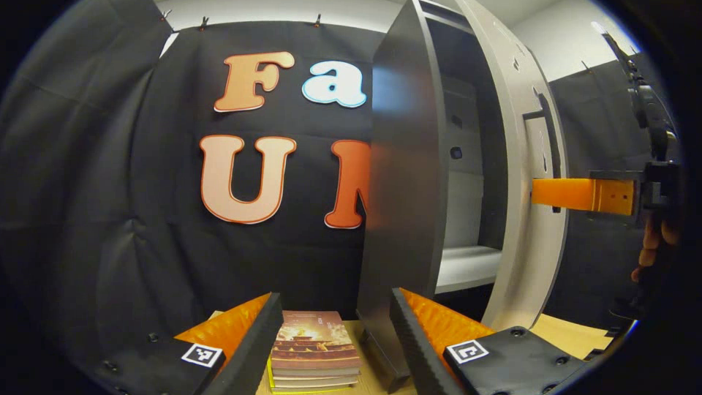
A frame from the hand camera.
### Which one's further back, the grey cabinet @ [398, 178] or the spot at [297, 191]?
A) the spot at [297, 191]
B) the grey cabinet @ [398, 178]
A

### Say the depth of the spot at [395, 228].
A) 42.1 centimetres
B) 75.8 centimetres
A

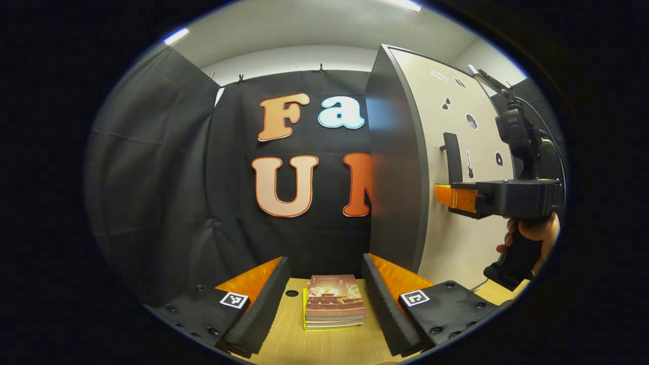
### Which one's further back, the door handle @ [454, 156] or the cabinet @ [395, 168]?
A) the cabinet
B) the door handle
A

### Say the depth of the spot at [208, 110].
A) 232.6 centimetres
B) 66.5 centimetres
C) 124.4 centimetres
B

